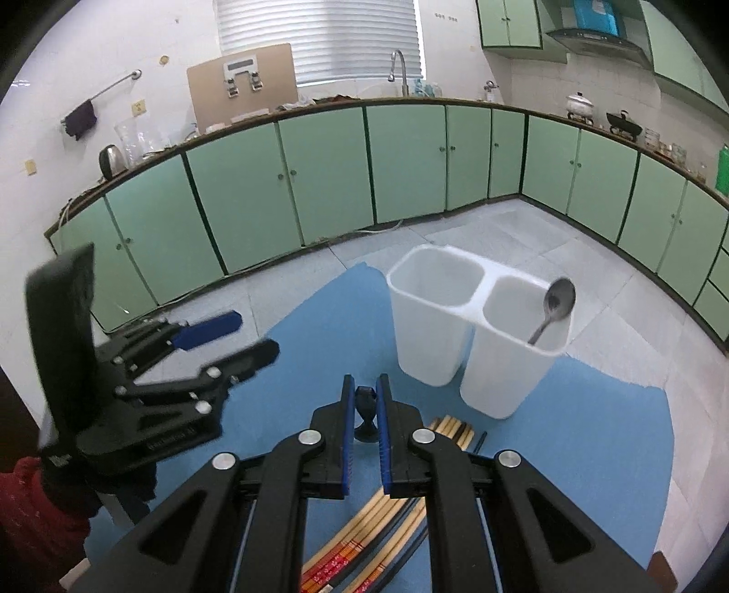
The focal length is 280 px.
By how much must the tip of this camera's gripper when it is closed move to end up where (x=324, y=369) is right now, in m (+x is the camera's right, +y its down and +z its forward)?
(-0.046, 0.030, 0.184)

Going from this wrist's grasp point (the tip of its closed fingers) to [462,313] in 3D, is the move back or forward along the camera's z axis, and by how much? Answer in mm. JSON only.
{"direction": "forward", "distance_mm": 58}

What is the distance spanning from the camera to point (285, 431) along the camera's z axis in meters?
0.259

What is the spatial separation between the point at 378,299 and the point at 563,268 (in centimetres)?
134.8

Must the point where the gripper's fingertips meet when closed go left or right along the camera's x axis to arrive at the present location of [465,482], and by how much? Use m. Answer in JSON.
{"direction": "right", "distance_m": 0.023}

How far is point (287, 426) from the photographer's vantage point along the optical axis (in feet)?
0.861

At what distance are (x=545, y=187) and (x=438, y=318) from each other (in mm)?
2203

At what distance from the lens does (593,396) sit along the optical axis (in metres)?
0.233

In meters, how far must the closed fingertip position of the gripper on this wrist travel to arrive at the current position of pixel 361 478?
0.143

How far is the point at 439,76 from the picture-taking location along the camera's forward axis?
5.012 ft

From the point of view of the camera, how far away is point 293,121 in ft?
3.339

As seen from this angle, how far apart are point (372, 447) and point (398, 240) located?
138.7 centimetres

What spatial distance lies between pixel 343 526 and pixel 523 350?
0.198 meters

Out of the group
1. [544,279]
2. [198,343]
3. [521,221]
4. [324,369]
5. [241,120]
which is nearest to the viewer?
[198,343]

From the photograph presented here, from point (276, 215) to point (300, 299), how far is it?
0.440 meters

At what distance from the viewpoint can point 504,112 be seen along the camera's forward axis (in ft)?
4.574

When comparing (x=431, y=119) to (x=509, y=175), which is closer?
(x=431, y=119)

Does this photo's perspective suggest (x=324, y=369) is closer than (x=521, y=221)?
Yes

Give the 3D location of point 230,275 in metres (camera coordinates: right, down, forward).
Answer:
(-0.696, -0.187, 1.342)

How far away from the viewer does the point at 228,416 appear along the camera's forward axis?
0.274m

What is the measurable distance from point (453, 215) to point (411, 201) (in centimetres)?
37.1

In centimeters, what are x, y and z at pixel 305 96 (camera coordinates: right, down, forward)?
(-36.3, -134.4, 134.8)

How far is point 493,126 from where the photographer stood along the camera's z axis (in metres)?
1.432

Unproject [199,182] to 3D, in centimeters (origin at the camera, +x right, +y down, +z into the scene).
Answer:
(-72.8, -56.7, 98.9)

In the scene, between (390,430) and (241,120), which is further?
(241,120)

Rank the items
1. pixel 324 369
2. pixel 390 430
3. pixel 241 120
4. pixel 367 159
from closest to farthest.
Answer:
pixel 390 430
pixel 324 369
pixel 241 120
pixel 367 159

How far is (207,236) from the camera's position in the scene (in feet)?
3.780
